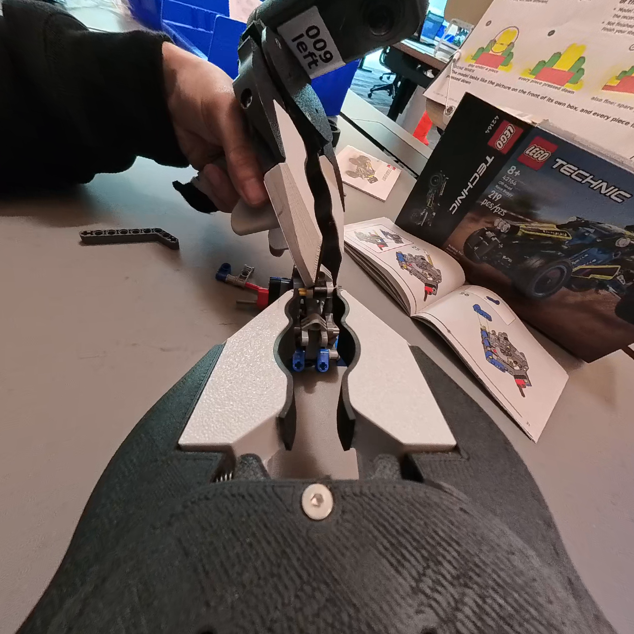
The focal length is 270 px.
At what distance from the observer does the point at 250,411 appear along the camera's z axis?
0.071 metres

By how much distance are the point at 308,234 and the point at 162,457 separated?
118 mm

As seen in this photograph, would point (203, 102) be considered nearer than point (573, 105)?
Yes

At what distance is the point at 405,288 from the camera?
0.249m

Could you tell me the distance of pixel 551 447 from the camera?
20.5cm

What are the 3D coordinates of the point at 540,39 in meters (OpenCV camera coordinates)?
(0.267, -0.332, 0.318)

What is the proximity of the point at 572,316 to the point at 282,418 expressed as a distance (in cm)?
32.5

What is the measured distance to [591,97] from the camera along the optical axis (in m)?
0.287

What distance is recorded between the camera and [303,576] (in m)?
0.041

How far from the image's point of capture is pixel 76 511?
118mm

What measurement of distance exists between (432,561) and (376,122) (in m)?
0.779

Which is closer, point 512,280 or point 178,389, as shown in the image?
point 178,389

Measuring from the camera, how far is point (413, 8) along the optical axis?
5.65 inches

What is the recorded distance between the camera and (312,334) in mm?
160

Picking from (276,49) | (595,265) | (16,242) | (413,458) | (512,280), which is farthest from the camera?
(512,280)

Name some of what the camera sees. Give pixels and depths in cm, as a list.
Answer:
- small brick build (315,329): 15.6 cm
- open instruction booklet (446,308): 25.2 cm
- bent grey beam (130,236): 21.3 cm
- grey table (103,326): 17.0 cm

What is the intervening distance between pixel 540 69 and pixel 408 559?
499mm

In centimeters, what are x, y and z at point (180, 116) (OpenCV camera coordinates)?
(-9.5, -13.9, 18.4)
